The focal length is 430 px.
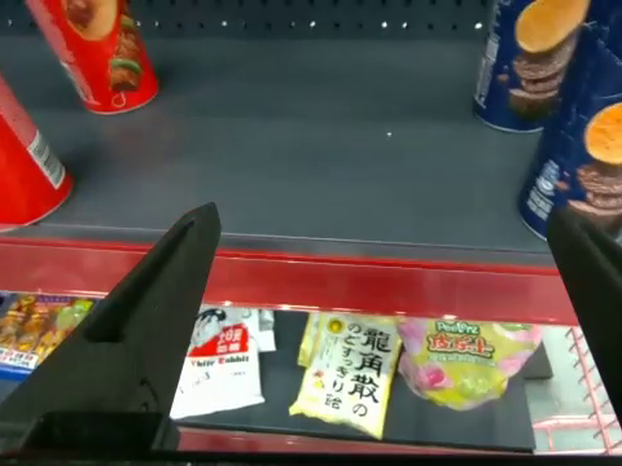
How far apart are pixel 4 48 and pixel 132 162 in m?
0.310

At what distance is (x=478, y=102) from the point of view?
342mm

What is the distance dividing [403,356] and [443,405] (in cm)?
9.0

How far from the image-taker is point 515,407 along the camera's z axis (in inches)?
22.88

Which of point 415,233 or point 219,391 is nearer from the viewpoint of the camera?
point 415,233

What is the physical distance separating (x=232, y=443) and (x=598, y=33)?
0.623 meters

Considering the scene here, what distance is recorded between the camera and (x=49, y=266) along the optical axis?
0.305 metres

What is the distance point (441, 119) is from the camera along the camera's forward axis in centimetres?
35.4

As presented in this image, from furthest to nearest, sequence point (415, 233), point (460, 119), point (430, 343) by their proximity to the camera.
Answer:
point (430, 343)
point (460, 119)
point (415, 233)

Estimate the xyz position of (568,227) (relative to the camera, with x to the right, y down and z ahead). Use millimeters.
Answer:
(70, -1, 111)

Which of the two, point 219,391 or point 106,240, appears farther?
point 219,391

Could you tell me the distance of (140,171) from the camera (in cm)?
34.2

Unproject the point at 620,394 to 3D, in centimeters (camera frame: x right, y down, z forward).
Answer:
(6.7, 3.5, 8.7)

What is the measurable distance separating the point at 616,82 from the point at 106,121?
381 millimetres

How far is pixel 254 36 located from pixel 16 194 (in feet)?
0.993

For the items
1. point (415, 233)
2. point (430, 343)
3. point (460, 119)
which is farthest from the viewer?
point (430, 343)

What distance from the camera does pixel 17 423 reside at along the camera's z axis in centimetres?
6.6

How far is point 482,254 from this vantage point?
25.4 cm

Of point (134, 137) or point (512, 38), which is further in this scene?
point (134, 137)

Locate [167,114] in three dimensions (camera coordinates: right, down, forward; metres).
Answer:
(-0.125, -0.104, 0.395)

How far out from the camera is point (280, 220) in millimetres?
289

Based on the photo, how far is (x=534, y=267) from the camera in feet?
0.817

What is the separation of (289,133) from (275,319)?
0.420 m
